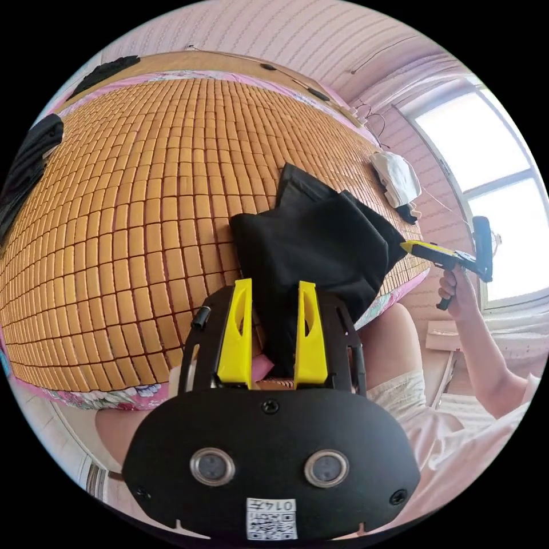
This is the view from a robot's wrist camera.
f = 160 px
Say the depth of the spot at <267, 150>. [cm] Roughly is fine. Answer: 31 centimeters
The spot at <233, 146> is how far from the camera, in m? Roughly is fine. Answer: 0.27 meters
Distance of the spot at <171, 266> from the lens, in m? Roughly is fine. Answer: 0.19 meters
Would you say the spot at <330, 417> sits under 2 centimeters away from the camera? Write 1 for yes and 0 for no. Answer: 0
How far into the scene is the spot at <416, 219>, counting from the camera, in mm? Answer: 600 millimeters
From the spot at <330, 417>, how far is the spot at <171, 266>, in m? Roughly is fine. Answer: 0.22 meters
